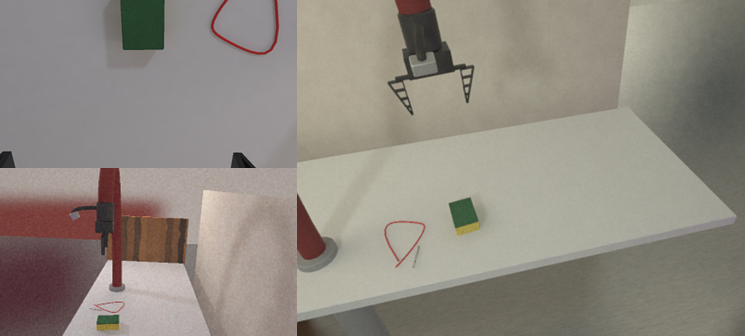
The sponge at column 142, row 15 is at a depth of 40.2 cm.
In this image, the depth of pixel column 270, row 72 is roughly 47.6 cm.
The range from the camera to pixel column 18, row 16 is 43.8 cm.
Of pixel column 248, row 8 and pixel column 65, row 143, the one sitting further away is pixel column 65, row 143.
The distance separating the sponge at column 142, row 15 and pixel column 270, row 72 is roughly 22.1 cm.
